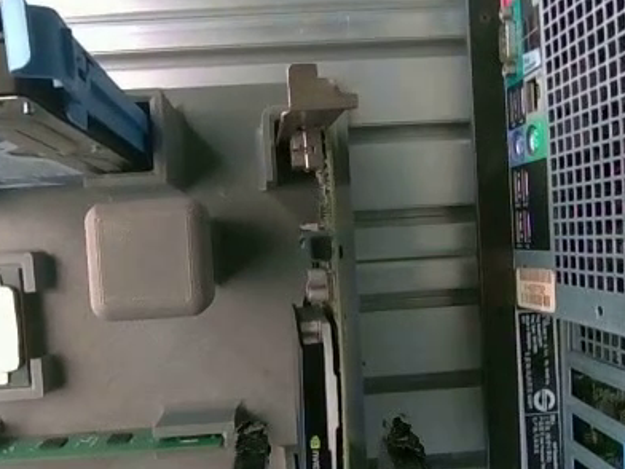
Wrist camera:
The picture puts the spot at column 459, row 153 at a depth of 30 cm.
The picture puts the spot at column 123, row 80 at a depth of 30 cm.
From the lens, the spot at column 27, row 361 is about 27 cm away.
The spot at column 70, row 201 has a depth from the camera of 29 cm.
